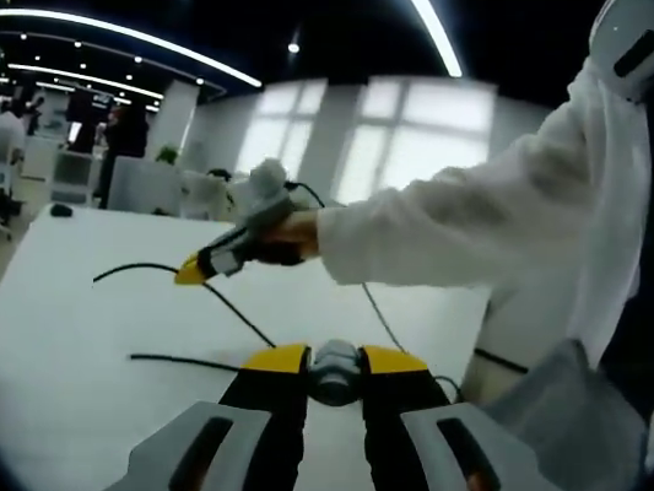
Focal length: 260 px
1. Guess how far the spot at (300,347) is from the lens.
Options: 6 centimetres | 10 centimetres
10 centimetres
2. Tell me: the small grey gland at (335,372) or the spot at (198,319), which is nearer the camera?
Options: the small grey gland at (335,372) | the spot at (198,319)
the small grey gland at (335,372)
3. Which is further off, the spot at (399,19) or the spot at (317,244)?
Options: the spot at (399,19) | the spot at (317,244)
the spot at (399,19)
4. Between the spot at (183,46) and the spot at (115,303), what's closest to the camera?
Options: the spot at (115,303) | the spot at (183,46)
the spot at (115,303)
5. Any idea how far the spot at (300,347) is from the spot at (187,332)?
Options: 231 centimetres | 70 centimetres | 127 centimetres | 38 centimetres
38 centimetres
